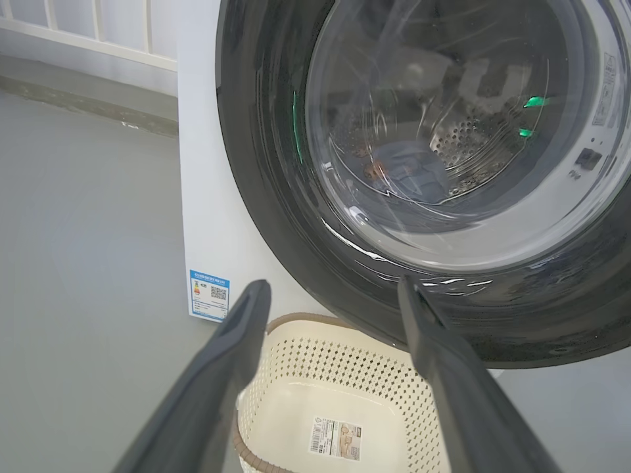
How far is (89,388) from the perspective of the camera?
1.610 ft

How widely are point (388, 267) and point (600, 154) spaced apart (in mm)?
274

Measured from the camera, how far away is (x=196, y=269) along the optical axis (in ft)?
1.715

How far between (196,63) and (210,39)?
3.2 centimetres

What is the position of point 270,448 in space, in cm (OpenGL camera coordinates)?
(-6.4, -30.3, -46.7)

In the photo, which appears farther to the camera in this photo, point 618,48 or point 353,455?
point 353,455

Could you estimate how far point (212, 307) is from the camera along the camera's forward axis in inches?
22.56

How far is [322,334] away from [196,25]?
0.435 metres

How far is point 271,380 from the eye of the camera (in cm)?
52.7

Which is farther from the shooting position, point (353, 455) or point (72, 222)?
point (72, 222)

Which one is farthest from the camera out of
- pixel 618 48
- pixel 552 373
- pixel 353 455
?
pixel 552 373

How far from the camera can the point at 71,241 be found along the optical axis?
2.323 ft

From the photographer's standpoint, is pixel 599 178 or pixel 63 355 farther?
pixel 63 355

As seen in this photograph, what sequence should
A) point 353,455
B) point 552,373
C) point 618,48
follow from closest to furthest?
point 618,48 → point 353,455 → point 552,373

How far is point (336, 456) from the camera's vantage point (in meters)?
0.468

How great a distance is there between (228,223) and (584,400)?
77.2 cm

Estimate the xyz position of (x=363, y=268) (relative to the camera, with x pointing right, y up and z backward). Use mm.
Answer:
(62, -41, -411)

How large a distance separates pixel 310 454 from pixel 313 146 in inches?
16.89

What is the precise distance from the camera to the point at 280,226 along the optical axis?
15.81 inches

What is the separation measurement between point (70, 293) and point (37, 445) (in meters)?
0.262

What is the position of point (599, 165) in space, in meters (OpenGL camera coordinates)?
(0.324, 0.081, -0.333)

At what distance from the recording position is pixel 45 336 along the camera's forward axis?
54.0cm

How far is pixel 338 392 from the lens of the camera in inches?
21.42
